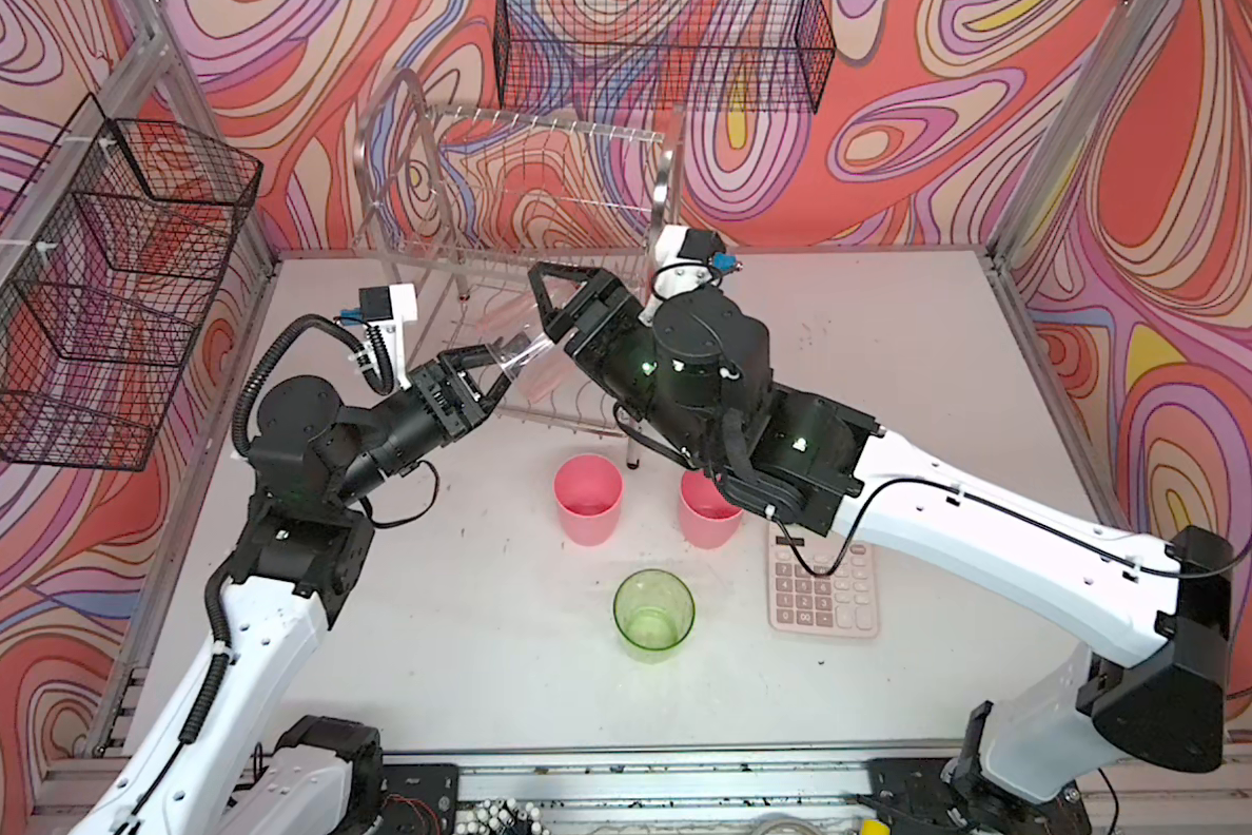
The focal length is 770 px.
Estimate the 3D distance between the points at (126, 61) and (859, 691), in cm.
109.7
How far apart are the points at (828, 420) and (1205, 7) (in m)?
0.77
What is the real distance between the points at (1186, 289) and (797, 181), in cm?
51.1
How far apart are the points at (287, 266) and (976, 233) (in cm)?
113.1
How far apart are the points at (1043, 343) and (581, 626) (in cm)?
83.4
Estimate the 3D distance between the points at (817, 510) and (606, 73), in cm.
74.4
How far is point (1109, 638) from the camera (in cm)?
43.2
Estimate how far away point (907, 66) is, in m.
1.05
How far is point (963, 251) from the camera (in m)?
1.28
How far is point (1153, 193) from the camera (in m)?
0.94
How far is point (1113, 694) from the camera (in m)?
0.46
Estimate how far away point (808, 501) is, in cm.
49.0
